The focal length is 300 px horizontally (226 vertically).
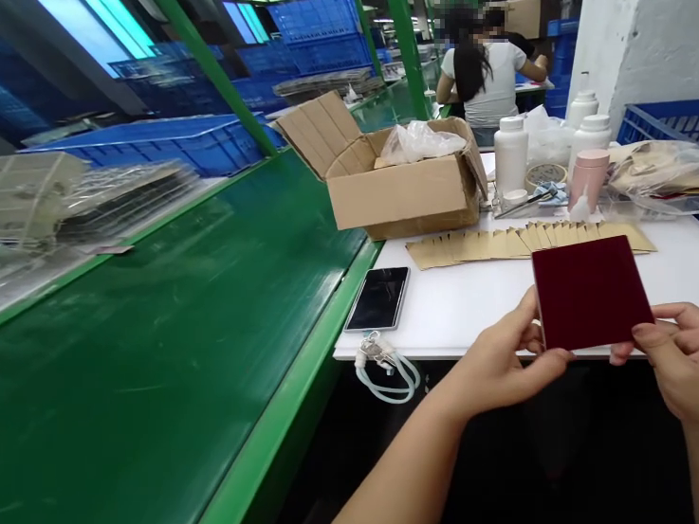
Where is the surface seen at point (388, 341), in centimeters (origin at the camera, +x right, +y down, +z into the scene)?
(4.7, 13.7, 39.6)

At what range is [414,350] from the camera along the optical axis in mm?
378

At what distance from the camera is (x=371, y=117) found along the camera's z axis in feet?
8.132

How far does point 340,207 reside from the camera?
1.764 ft

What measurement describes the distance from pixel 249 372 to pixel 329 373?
0.346 ft

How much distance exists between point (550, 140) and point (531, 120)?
0.280ft

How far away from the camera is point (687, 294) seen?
0.825 ft

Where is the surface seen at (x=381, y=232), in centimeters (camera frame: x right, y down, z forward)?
(6.3, -7.7, 62.7)

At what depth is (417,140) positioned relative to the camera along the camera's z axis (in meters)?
0.622

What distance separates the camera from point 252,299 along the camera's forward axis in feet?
2.038

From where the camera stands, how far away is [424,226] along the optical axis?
0.583 m

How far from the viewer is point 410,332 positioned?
0.399 meters

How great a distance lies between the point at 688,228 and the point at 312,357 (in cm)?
66.1

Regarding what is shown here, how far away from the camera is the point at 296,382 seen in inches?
16.19

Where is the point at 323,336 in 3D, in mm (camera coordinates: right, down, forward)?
(-35, 140, 454)

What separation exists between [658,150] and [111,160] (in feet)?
5.448

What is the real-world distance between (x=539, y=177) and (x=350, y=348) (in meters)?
0.634

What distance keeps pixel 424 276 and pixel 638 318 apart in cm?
33.2
